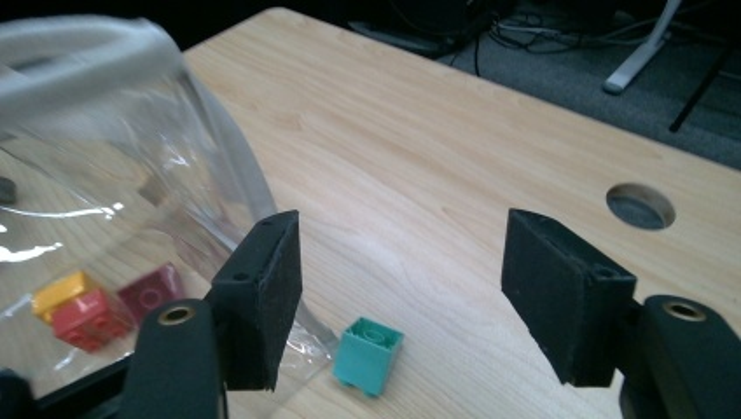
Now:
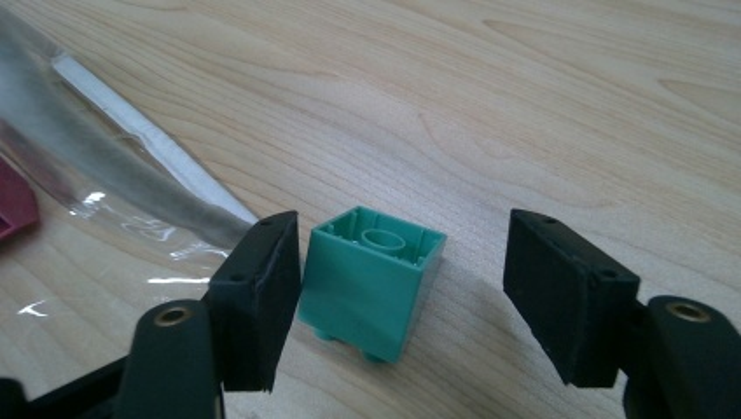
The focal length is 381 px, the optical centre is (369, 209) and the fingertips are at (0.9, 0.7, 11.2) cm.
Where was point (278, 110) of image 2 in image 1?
[324, 251]
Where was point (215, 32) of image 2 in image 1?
[285, 191]
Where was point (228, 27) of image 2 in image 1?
[293, 189]
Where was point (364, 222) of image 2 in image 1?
[364, 326]
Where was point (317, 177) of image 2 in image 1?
[344, 294]
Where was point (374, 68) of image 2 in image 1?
[380, 231]
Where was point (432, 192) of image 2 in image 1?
[405, 309]
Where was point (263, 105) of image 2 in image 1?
[315, 246]
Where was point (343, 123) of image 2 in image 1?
[360, 263]
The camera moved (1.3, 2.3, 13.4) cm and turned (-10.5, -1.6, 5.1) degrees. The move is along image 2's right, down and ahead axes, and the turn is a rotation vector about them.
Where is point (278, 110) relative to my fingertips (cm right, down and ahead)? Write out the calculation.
In image 1: (324, 251)
Lens distortion: small
With the camera's turn undone = (324, 251) rotated by (10.5, 1.6, -5.1) degrees = (336, 184)
Disparity in y = 184 - 110 = 74 px
Pixels from centre = 184 - 209 = -25 px
Depth = (focal length * move down - pixels from centre * move ahead) / disparity = (381 * 2.3 - (-25) * 13.4) / 74 = (876.3 - (-335)) / 74 = 1211.3 / 74 = 16.4 cm
Right of the camera = (x - centre x) * depth / focal length = (278 - 369) * 16.4 / 381 = -3.9 cm
Down from the camera = (y - centre y) * depth / focal length = (110 - 209) * 16.4 / 381 = -4.3 cm
Offset = (right, down, depth) - fingertips = (-3.9, -4.3, 16.4) - (0.9, 0.7, 11.2) = (-4.8, -5.0, 5.2) cm
Would closing now pinch that exact spot? no
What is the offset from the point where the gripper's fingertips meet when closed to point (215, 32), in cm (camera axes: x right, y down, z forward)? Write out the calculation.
In image 1: (285, 191)
Lens distortion: small
With the camera's turn undone = (285, 191) rotated by (10.5, 1.6, -5.1) degrees = (290, 127)
Disparity in y = 127 - 32 = 95 px
Pixels from centre = 127 - 209 = -82 px
Depth = (focal length * move down - pixels from centre * move ahead) / disparity = (381 * 2.3 - (-82) * 13.4) / 95 = (876.3 - (-1098.8)) / 95 = 1975.1 / 95 = 20.8 cm
Right of the camera: about -8.5 cm
Down from the camera: about -9.8 cm
Offset = (right, down, depth) - fingertips = (-8.5, -9.8, 20.8) - (0.9, 0.7, 11.2) = (-9.4, -10.5, 9.6) cm
Would closing now pinch that exact spot? no
